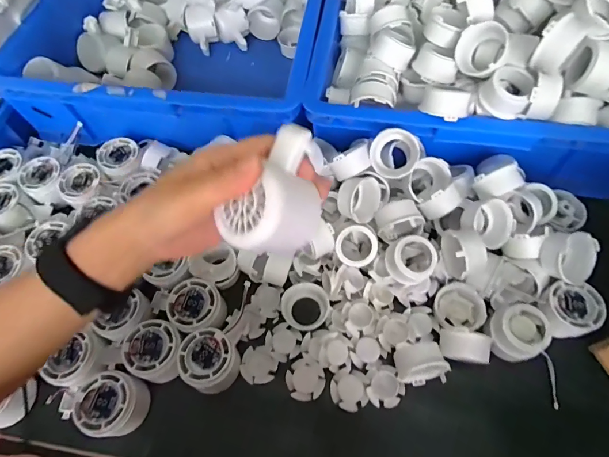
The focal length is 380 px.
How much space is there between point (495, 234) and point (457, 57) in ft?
0.670

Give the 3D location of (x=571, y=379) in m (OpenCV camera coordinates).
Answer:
(0.275, 0.156, 0.394)

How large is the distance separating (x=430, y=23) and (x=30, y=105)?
526 millimetres

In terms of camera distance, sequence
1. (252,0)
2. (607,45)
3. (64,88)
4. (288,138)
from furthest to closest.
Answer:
(252,0) → (64,88) → (607,45) → (288,138)

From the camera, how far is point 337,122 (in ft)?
1.495

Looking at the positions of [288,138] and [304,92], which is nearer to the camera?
[288,138]

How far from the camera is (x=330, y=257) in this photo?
465 millimetres

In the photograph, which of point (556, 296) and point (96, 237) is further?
point (556, 296)

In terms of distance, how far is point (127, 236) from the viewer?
0.260 m

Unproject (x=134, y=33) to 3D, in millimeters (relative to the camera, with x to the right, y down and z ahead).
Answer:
(-267, -307, 599)

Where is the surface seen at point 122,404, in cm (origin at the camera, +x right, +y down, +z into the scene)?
(-17.5, 17.0, 36.9)

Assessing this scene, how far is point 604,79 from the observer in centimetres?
37.7

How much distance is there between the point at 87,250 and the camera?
265 millimetres

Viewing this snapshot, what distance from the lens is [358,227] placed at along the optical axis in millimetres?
441

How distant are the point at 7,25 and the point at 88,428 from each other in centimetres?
52.5

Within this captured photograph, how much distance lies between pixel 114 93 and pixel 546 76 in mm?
486

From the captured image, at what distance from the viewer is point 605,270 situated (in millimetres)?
510

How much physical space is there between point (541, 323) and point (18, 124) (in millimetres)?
709

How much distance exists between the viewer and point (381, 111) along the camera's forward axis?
1.428 feet

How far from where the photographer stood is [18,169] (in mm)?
508

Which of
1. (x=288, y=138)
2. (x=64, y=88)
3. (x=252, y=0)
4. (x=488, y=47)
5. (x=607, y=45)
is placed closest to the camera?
(x=288, y=138)

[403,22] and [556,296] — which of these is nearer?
[556,296]

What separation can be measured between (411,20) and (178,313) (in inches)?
18.05
